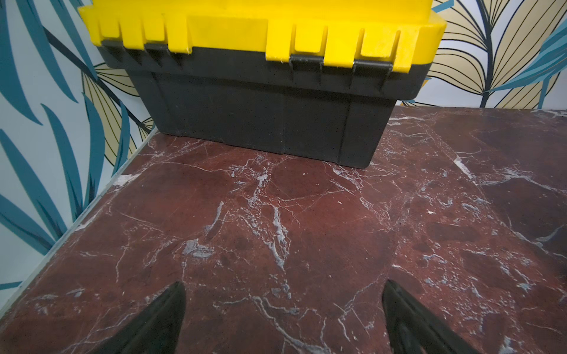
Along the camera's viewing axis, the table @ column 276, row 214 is 223 millimetres out.
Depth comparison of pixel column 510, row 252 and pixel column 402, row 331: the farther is pixel column 510, row 252.
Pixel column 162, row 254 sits 195 millimetres from the camera.
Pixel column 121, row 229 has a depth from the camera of 215 millimetres.
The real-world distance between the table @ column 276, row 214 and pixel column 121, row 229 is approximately 169 millimetres.
